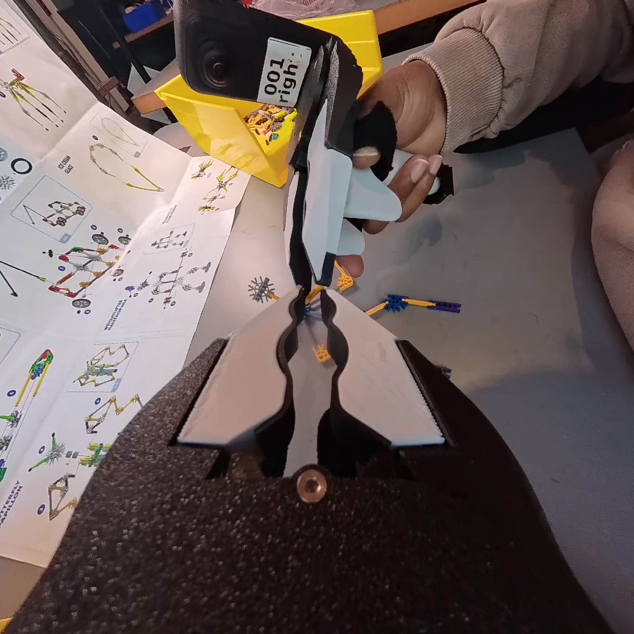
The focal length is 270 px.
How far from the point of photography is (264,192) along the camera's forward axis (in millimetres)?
372

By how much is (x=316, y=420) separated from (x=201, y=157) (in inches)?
20.58

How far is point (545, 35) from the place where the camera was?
19.3 centimetres

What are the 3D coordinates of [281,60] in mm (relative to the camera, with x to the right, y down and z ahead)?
(-23, -168, 174)

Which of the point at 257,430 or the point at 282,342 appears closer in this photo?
the point at 257,430

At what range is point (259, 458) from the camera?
0.070m

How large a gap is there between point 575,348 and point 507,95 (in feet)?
0.646

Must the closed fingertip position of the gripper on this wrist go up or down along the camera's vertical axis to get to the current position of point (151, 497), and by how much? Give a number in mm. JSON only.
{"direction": "down", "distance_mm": 51}

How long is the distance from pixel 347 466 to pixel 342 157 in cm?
18.1

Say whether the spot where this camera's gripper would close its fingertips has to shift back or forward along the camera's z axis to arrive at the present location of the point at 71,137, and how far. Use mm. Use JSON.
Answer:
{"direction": "forward", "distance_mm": 212}

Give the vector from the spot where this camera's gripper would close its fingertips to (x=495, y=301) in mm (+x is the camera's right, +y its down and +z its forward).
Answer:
(133, 3, 46)

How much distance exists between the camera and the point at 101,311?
1.093ft

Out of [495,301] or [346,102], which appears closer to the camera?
[346,102]

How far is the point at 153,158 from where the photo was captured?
452mm

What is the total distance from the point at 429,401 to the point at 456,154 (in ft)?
1.068

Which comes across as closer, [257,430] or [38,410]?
[257,430]

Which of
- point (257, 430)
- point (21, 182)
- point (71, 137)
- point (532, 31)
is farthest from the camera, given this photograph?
point (71, 137)

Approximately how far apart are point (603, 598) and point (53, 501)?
1.173 ft

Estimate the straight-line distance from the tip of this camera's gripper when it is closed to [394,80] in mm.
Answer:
149

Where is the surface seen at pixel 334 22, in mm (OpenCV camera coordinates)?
(23, -394, 356)

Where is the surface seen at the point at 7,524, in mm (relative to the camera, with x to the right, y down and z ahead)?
(-255, 170, 219)

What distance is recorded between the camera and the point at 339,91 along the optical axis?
134mm

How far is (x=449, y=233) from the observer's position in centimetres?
24.3

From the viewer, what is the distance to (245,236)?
33.2 centimetres

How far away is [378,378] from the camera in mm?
81

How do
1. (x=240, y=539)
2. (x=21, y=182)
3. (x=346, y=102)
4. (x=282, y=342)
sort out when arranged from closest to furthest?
1. (x=240, y=539)
2. (x=282, y=342)
3. (x=346, y=102)
4. (x=21, y=182)

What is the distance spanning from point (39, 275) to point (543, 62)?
1.744 feet
